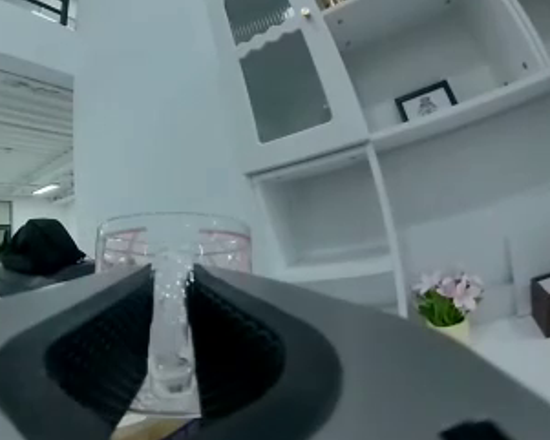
<question>Which sits closer to the camera, pixel (300, 225) or pixel (390, 101), in this frame?
1. pixel (390, 101)
2. pixel (300, 225)</question>
<answer>1</answer>
<question>Which one is closer to the lens, pixel (311, 174) or pixel (132, 143), in this image?
1. pixel (311, 174)
2. pixel (132, 143)</question>
<answer>1</answer>
<question>Distance of pixel (375, 294) from the lens?
1. 852.3 cm
2. 181.7 cm
3. 83.9 cm
4. 393.5 cm</question>
<answer>3</answer>
<question>How far from the camera would you say pixel (150, 37) is?
1. 43.7 cm
2. 111.9 cm
3. 70.0 cm</question>
<answer>2</answer>
<question>Based on this photo, what's the distance between pixel (311, 174) and pixel (423, 83)?
1. 40.6 cm
2. 23.1 cm
3. 13.1 cm</question>
<answer>1</answer>
<question>distance camera pixel (423, 83)
1. 104.9 cm
2. 71.6 cm</question>
<answer>2</answer>
<question>Not the pixel distance, the real one: how far is pixel (300, 225) from pixel (390, 101)?
1. 25.2 cm
2. 140.1 cm
3. 79.0 cm
4. 44.6 cm</question>
<answer>4</answer>
